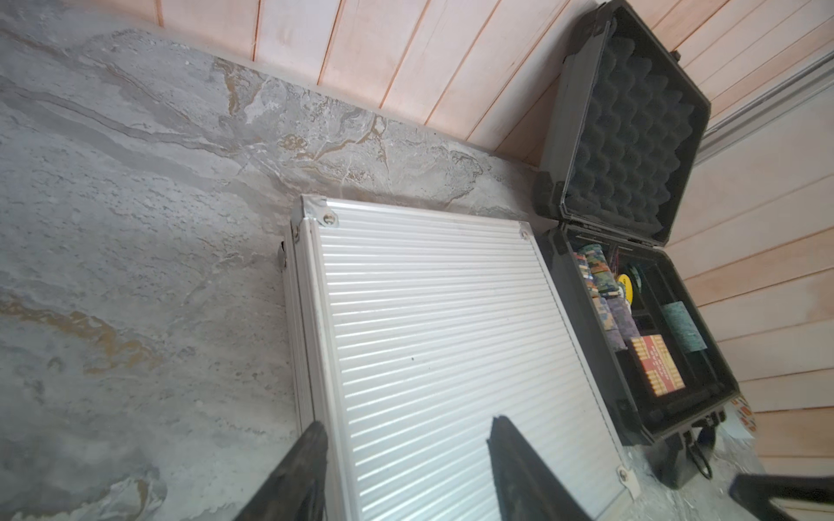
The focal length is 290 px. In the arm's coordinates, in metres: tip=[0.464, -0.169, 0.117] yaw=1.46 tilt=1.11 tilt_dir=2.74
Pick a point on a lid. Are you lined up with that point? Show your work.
Lid: pixel (451, 338)
Going straight down, the gripper lands at: (363, 438)
Offset right in the picture ≈ 0.049 m
Offset up in the picture ≈ 0.049 m
Picture right, in the arm's axes = (cos(yaw), sin(yaw)) = (cos(1.46), sin(1.46)) = (0.111, 0.994)
Picture up, in the arm's axes = (-sin(yaw), cos(yaw)) = (-0.994, 0.111)
Move = offset right × picture right + offset up × picture up = 0.049 × (0.111, 0.994) + 0.049 × (-0.994, 0.111) = (-0.043, 0.054) m
New position = tip + move = (0.464, -0.169) + (-0.043, 0.054) = (0.421, -0.115) m
Distance to move = √((-0.043)² + 0.054²) = 0.069 m
Lined up (within 0.02 m)? 0.069 ≥ 0.02, so no
